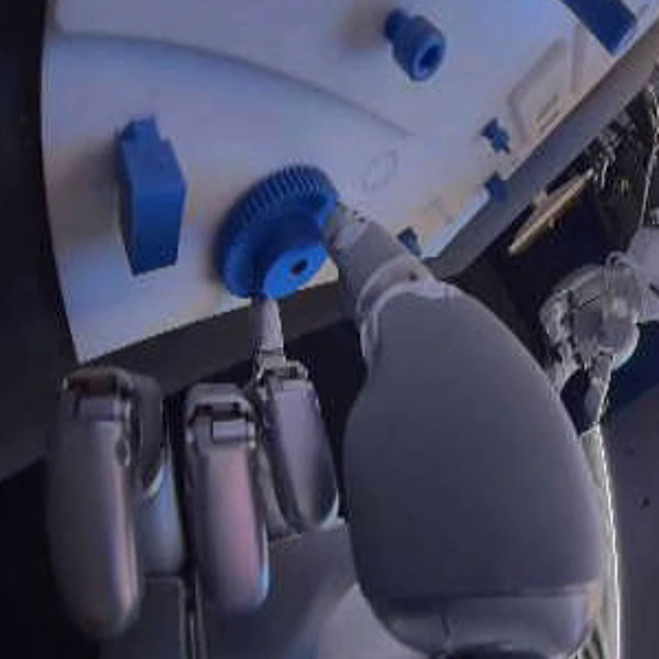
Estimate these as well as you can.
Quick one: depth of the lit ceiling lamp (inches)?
can't see any lit ceiling lamp
If you stretched a string from the gear at (275, 231) straight to the spot at (299, 183), how long would it be (inches)?
0.7
How far does the spot at (106, 229) lie from the point of view of this shot (inches)?
3.2
